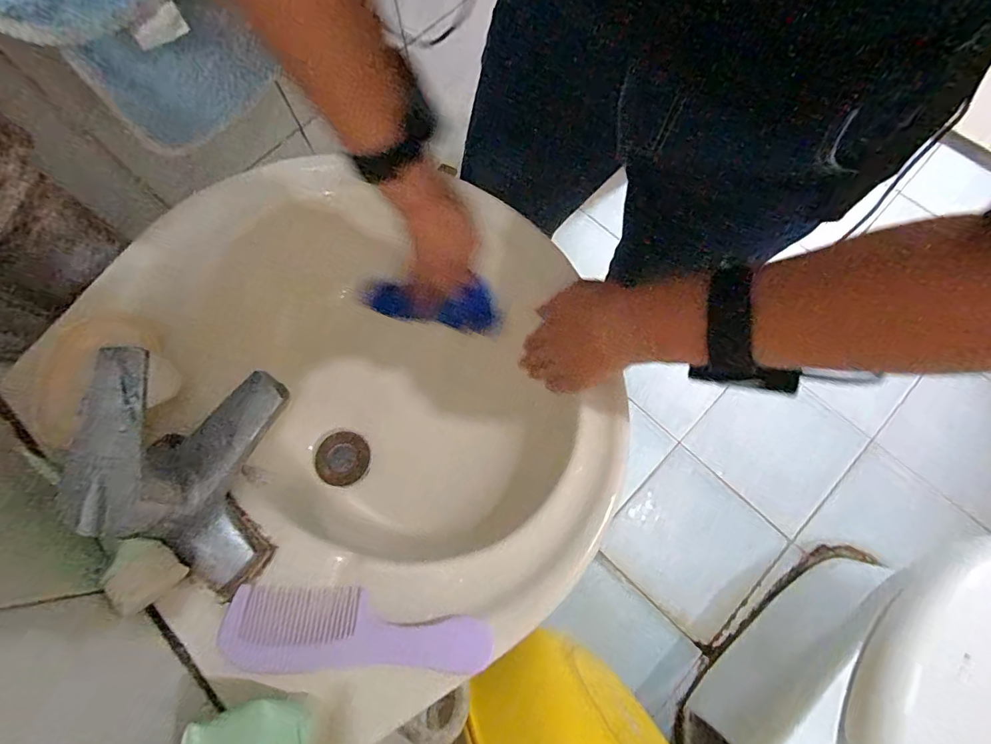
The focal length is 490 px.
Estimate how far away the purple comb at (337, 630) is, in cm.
33.8
